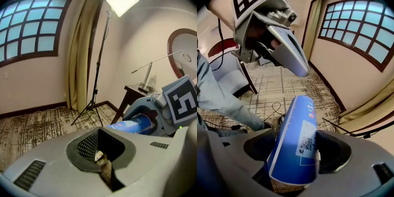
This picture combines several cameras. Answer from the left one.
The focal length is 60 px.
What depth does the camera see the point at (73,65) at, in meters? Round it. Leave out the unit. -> 0.68
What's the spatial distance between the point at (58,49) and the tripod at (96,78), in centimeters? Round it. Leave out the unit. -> 72
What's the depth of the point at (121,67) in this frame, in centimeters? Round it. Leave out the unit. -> 93
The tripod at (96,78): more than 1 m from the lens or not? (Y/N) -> N
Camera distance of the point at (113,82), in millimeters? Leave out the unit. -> 1145
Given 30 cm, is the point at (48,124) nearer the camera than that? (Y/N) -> N
